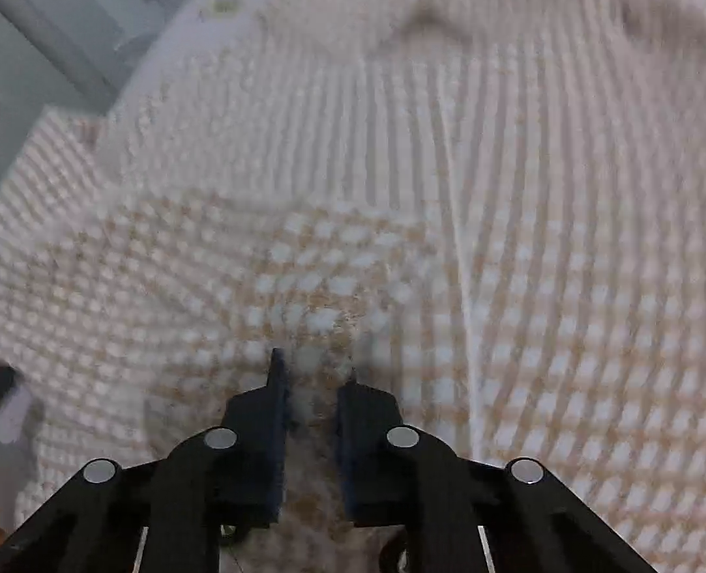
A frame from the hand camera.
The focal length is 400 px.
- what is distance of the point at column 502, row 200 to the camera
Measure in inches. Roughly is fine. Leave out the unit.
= 5
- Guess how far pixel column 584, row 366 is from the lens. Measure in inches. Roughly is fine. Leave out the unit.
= 4
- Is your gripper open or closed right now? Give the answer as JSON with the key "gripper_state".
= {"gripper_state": "open"}
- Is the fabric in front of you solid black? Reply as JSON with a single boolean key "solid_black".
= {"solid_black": false}
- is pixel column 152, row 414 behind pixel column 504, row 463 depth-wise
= yep
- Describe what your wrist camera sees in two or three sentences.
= A piece of light fabric with a tan and white checked pattern fills most of the view, with part of it folded or bunched up on the left. Two black gripper fingers with round grey spots reach in from the bottom edge. The image is somewhat blurry, and a plain greyish area shows in the top left corner.
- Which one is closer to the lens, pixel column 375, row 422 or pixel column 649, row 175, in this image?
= pixel column 375, row 422
